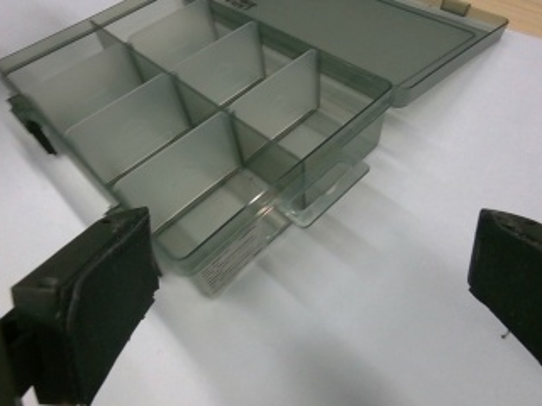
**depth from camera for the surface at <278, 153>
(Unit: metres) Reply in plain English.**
Measured from the camera, the surface at <278, 153> is 0.161m away.

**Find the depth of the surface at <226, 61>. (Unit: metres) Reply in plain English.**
The surface at <226, 61> is at a depth of 0.221m.

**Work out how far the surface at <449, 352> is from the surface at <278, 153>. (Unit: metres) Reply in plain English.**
Between the surface at <449, 352> and the surface at <278, 153>, the distance is 0.106m.

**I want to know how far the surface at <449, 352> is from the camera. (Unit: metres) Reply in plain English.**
The distance from the camera to the surface at <449, 352> is 0.142m.

